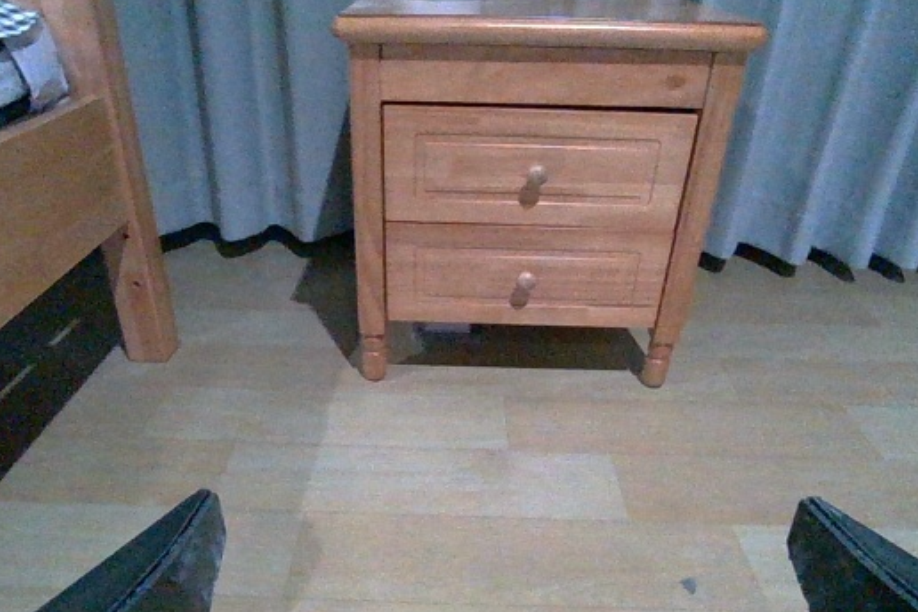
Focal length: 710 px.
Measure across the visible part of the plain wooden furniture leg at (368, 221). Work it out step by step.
Physical size ≈ 43.5 cm
Edge pixels: (363, 45), (373, 379)
Size in pixels = √((373 − 363)² + (379 − 45)²) = 334 px
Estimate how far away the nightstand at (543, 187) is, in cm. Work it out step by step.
Physical size ≈ 42.4 cm
Edge pixels: (355, 184), (714, 191)
Size in pixels = √((714 − 355)² + (191 − 184)²) = 359 px
Depth = focal length × physical size / size in pixels = 710 × 42.4 / 359 = 83.9 cm
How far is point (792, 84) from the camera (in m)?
1.124
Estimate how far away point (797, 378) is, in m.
1.073
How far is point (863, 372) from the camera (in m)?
1.090
